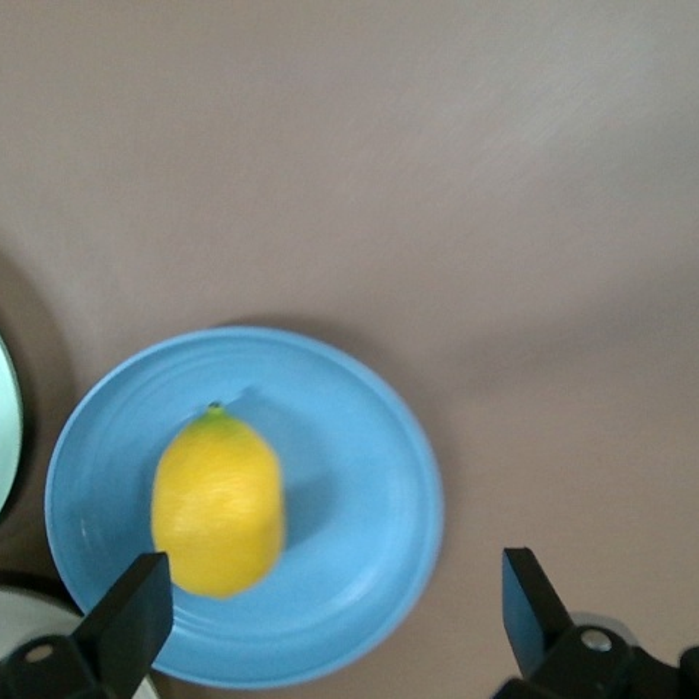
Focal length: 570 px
How far apart are the fingertips and the lemon in cm? Return JSON. -> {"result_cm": 10.1}
